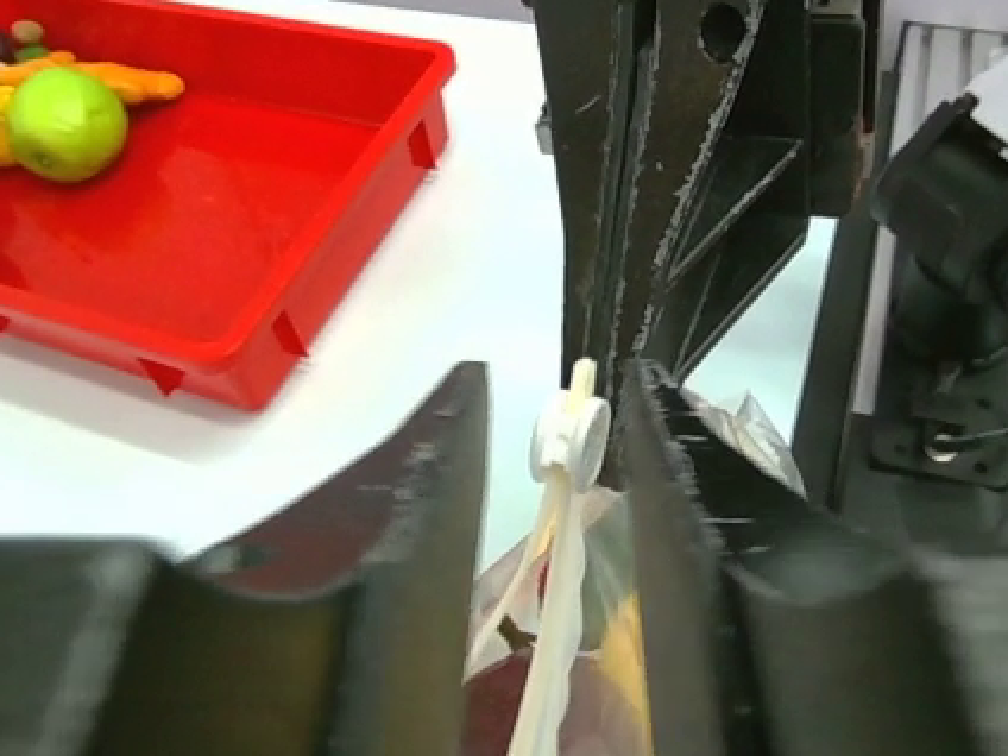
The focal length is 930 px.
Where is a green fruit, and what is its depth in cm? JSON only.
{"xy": [67, 122], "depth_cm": 65.6}
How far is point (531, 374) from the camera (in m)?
0.552
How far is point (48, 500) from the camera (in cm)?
52.0
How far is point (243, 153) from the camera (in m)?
0.707
